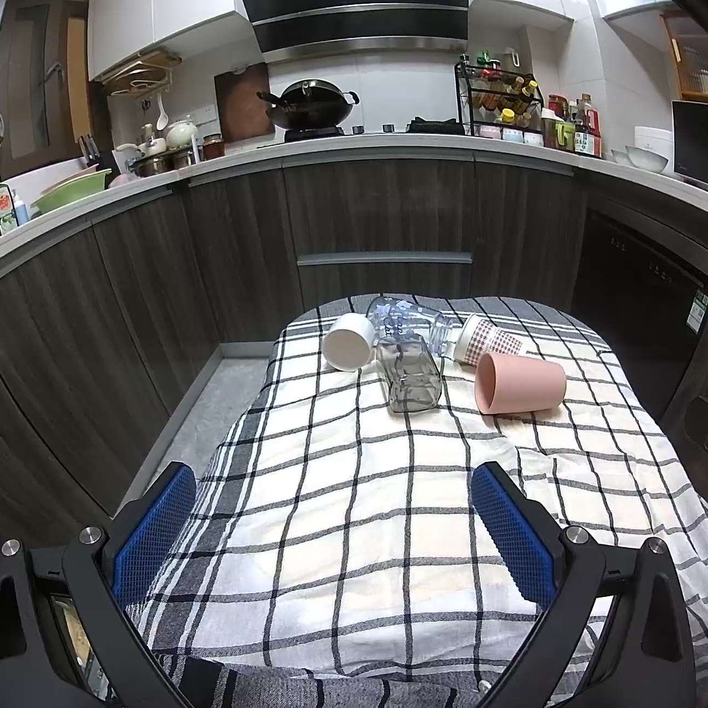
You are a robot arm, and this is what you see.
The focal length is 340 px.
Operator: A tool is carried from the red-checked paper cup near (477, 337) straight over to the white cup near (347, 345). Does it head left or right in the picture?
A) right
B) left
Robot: B
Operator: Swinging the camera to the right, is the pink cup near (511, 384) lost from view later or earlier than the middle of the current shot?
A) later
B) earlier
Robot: A
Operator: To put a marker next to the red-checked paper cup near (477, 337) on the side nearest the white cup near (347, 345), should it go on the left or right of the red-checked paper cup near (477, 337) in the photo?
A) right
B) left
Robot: B
